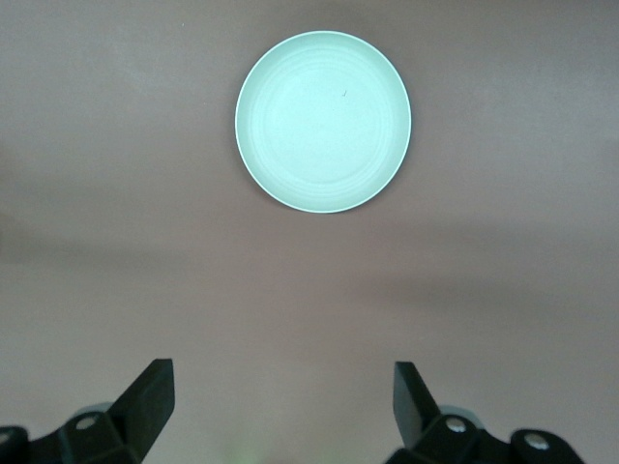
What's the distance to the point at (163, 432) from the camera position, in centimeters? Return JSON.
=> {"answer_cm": 63.4}
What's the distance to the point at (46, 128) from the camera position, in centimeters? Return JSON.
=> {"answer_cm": 51.3}
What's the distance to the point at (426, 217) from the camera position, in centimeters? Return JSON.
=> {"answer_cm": 52.7}
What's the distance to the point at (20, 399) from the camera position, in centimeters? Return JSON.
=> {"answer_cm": 62.4}
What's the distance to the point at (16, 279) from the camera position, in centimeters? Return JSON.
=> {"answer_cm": 57.0}
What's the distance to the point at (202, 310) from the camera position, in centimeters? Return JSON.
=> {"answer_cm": 57.4}
